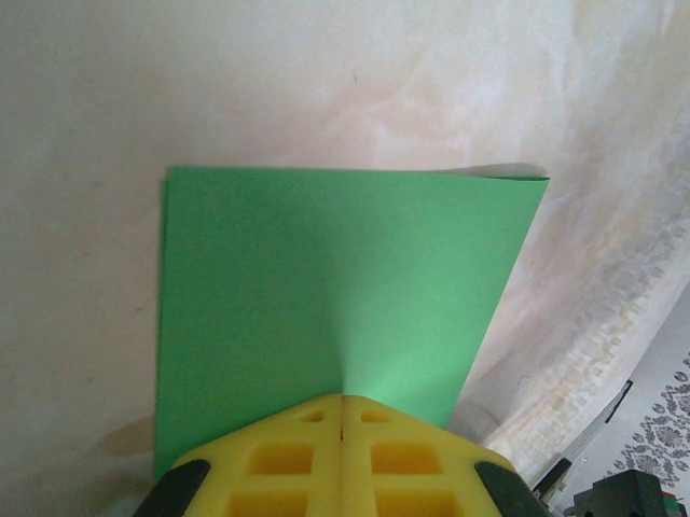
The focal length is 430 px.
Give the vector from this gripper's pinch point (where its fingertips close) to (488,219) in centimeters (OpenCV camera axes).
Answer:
(3.5, -4.4, 0.6)

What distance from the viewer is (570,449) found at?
0.48 meters

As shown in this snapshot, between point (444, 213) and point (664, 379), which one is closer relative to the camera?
point (444, 213)

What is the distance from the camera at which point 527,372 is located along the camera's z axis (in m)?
0.19

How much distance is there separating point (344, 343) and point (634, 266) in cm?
22.7

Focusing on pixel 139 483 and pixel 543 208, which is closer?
pixel 139 483

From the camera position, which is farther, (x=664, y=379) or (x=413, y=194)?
(x=664, y=379)

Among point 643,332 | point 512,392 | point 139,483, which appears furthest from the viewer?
point 643,332

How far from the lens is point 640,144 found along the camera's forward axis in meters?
0.15

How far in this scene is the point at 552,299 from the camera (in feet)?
0.54

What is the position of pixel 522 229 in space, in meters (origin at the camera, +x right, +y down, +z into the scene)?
(0.050, -0.009, 0.114)

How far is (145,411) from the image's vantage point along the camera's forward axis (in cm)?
6.1

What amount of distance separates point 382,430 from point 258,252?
0.127ft

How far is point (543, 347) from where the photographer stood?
0.19 m

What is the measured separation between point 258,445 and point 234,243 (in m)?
0.04

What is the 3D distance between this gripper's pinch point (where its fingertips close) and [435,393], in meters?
0.05

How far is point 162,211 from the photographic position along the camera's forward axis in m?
0.05

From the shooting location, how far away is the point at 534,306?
0.15 meters

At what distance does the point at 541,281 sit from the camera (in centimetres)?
14.7

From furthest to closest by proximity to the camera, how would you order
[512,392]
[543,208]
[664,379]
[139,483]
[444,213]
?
1. [664,379]
2. [512,392]
3. [543,208]
4. [444,213]
5. [139,483]

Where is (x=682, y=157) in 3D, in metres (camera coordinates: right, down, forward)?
(0.161, -0.049, 0.196)

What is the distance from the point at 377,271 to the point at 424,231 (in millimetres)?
13

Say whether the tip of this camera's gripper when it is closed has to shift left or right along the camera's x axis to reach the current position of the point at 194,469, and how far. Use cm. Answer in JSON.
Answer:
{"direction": "left", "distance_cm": 2.2}

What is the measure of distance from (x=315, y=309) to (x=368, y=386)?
34 millimetres

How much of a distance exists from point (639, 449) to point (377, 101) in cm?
77.0

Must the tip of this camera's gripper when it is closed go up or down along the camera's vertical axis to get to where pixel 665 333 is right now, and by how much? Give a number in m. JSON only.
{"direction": "down", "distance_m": 0.063}

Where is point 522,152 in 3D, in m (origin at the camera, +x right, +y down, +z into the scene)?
(0.042, -0.025, 0.096)
